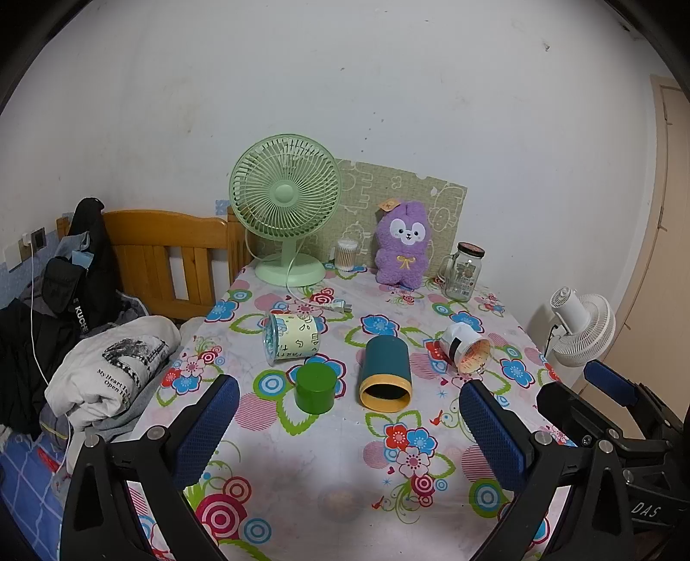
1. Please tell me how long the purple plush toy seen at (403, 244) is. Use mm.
221
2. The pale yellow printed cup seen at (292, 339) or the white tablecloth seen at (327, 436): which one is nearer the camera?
white tablecloth
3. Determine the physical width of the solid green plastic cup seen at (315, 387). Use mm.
47
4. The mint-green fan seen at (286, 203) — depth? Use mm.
457
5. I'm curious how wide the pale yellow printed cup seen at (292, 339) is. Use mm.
68
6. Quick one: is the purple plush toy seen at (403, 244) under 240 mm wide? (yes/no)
yes
